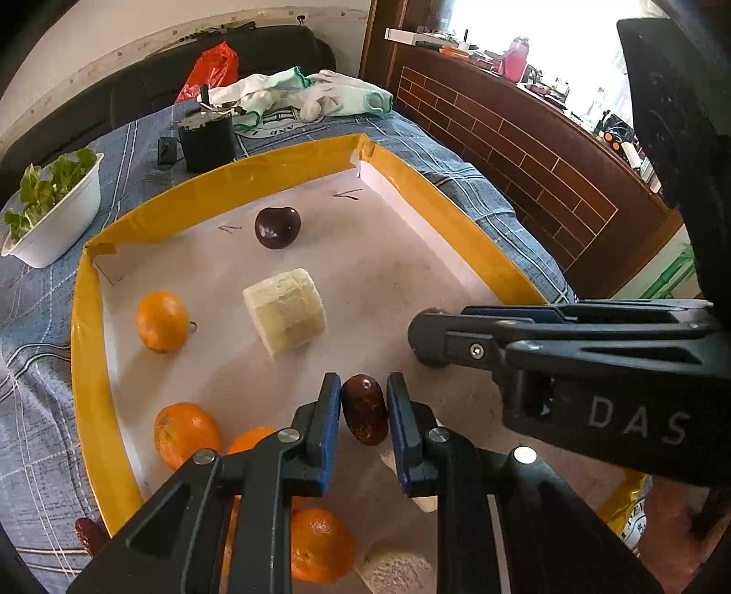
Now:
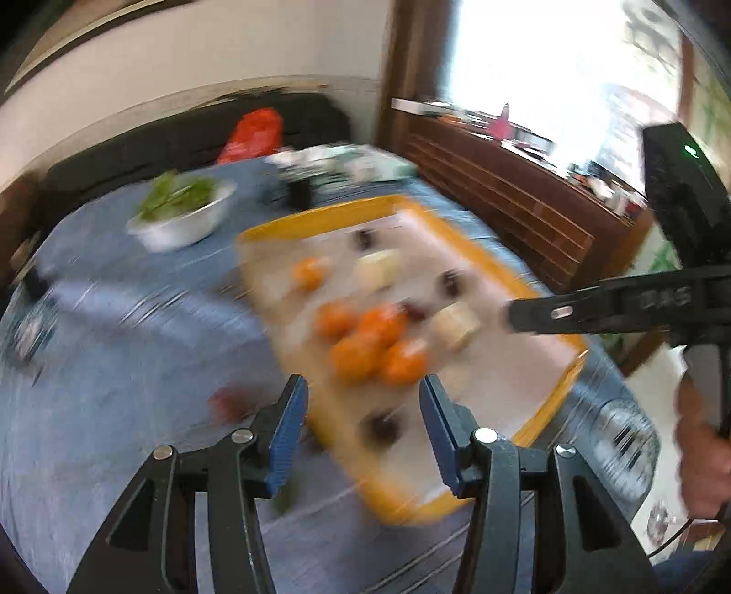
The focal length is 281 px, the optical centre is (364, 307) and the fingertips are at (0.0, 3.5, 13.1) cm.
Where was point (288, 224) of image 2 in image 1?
[147, 216]
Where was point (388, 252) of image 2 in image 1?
[298, 274]
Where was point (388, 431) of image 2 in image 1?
out of view
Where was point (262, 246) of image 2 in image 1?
[115, 259]
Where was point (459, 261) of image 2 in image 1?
[462, 272]
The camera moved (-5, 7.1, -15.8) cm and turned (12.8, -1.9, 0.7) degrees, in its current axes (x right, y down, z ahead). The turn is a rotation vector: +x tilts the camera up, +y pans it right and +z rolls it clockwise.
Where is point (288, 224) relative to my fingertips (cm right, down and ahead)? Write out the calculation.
Same point in image 1: (147, 216)
Lens distortion: too large to triangulate
Depth ≈ 31.8 cm
Right of the camera ≈ -9.1 cm
Down from the camera ≈ -9.9 cm
Offset = (right, down, depth) - fingertips = (-9.1, -9.9, 31.8) - (0.0, 3.5, 13.1) = (-9.1, -13.4, 18.7) cm
Between the fingers? no
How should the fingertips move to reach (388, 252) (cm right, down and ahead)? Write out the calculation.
Same point in image 1: (298, 274)
Lens distortion: small
Without the rotation = (298, 274) rotated by (-12.8, 1.9, -0.7) degrees = (308, 338)
Parallax in y = 338 - 252 = 86 px
Pixels from centre = 338 - 307 = 31 px
Depth = (focal length × move down - pixels from centre × move ahead) / parallax = (281 × 7.1 - 31 × (-15.8)) / 86 = (1995.1 - (-489.8)) / 86 = 2484.9 / 86 = 28.9 cm
Right of the camera = (x - centre x) × depth / focal length = (388 - 364) × 28.9 / 281 = 2.5 cm
Down from the camera = (y - centre y) × depth / focal length = (252 - 307) × 28.9 / 281 = -5.7 cm
Offset = (right, down, depth) - fingertips = (2.5, -5.7, 28.9) - (0.0, 3.5, 13.1) = (2.5, -9.2, 15.8) cm
Between the fingers? no
